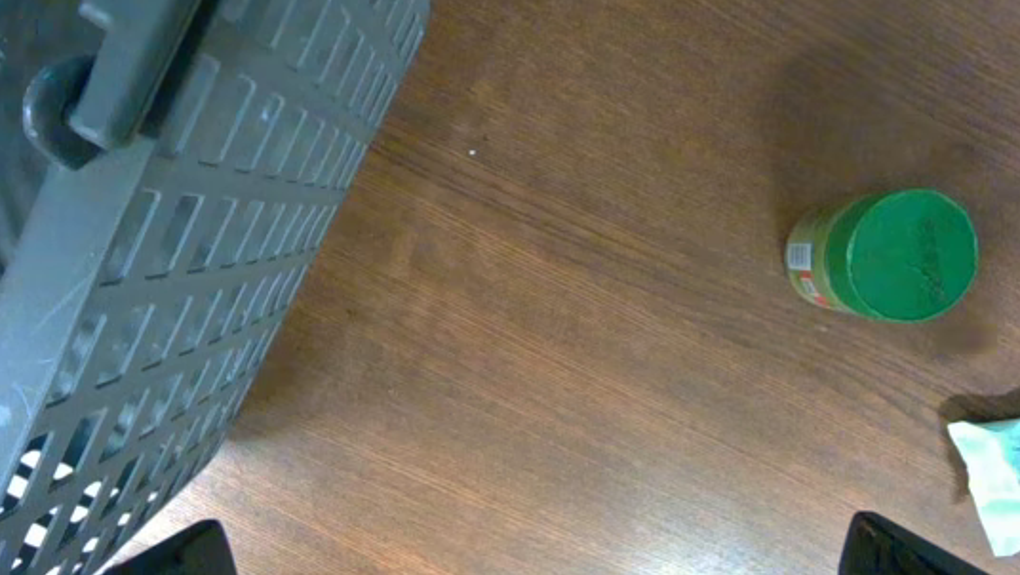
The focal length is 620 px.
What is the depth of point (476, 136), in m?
0.382
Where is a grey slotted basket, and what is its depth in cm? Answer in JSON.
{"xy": [170, 238], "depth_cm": 18.3}
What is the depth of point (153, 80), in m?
0.131
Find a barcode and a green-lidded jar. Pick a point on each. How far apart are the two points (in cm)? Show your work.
Barcode: pixel (800, 252), depth ≈ 36.0 cm
Green-lidded jar: pixel (885, 252), depth ≈ 30.4 cm
Offset across the image ≈ 2.1 cm
Depth offset = 36.0 - 30.4 = 5.6 cm
Distance = √(offset across the image² + depth offset²) = √(2.1² + 5.6²) = 6.0 cm
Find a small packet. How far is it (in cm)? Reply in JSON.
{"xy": [1003, 482], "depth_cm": 38.7}
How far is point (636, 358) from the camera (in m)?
0.396
